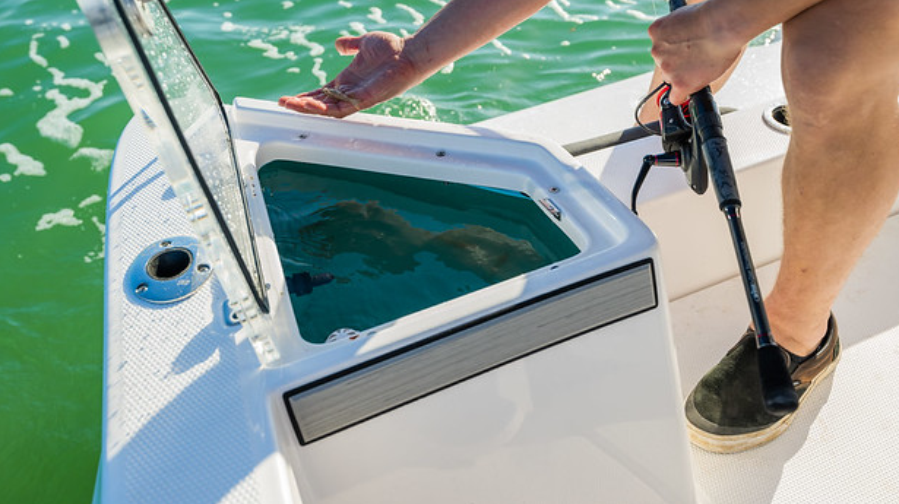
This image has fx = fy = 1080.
the open livewell lid located at x=168, y=97 camera range: 1.07 meters.
the dark boat shoe located at x=741, y=399 camera range: 1.61 meters.
distance from the point at x=804, y=189 to the open livewell lid located at x=168, y=97: 0.87 meters.
the point at x=835, y=46 z-depth: 1.36 meters.
the fishing rod located at x=715, y=161 depth estimate: 1.45 meters.
the black rubber rod butt located at x=740, y=243 camera distance: 1.38 meters.
